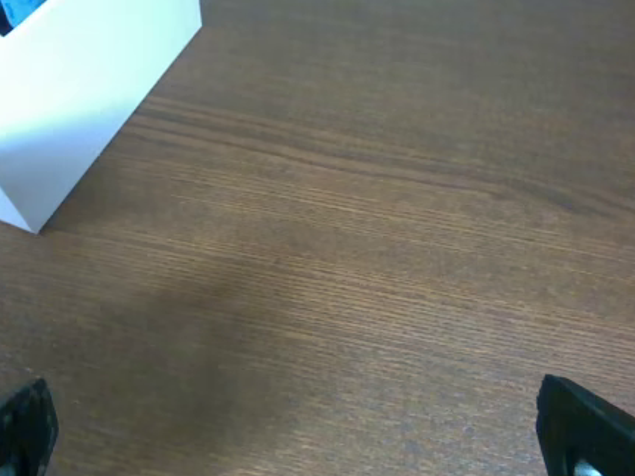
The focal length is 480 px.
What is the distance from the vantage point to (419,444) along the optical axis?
8.05 inches

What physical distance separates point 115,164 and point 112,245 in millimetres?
53

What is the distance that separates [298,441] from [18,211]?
6.49 inches

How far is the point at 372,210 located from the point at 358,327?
69mm

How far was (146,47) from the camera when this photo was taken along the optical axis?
0.271 m

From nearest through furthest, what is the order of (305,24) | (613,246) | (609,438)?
(609,438) < (613,246) < (305,24)

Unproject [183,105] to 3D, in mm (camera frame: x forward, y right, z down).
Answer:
(290, -84, -82)

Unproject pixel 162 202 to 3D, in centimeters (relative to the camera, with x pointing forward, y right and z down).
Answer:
(25.2, -8.3, -1.9)

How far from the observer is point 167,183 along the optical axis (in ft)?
0.848

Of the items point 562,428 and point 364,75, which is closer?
point 562,428

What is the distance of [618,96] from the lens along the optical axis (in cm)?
33.9

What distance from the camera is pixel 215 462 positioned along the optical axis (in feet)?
0.627

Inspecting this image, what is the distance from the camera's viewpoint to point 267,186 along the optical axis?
266 mm

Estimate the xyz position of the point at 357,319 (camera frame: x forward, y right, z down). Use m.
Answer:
(0.231, 0.018, 0.039)

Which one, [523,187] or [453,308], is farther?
[523,187]

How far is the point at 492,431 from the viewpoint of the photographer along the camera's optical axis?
21.1 cm

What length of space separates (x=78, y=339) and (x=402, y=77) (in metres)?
0.255

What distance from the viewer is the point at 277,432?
0.200 metres

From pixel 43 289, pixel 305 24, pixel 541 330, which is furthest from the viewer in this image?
pixel 305 24

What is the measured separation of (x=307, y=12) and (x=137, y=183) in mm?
192

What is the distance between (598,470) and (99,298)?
204 millimetres

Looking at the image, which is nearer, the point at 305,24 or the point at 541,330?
the point at 541,330

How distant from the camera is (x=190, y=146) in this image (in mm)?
274
